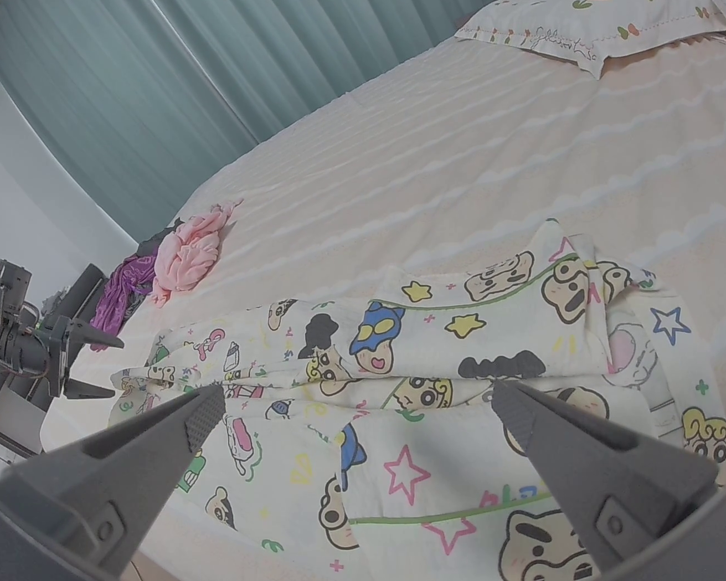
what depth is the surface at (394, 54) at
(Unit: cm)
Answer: The surface at (394, 54) sits about 115.7 cm away.
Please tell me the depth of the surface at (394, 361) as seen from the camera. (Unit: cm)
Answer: Estimated at 17.8 cm.
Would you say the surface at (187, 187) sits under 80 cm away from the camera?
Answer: no
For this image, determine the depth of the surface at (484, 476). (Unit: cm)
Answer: Roughly 11.7 cm from the viewpoint.
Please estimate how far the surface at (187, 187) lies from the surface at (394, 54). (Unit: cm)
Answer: About 161.1 cm, straight-line.
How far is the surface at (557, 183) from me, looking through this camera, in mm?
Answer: I'd say 226 mm.
